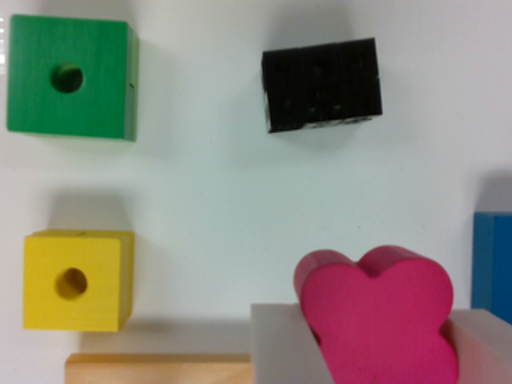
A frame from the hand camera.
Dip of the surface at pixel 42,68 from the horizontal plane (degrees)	1
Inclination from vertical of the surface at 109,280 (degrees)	88
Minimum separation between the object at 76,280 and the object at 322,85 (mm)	96
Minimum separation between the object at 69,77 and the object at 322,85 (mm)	69
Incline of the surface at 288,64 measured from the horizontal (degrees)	10
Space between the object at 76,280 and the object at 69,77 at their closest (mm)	51
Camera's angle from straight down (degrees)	3
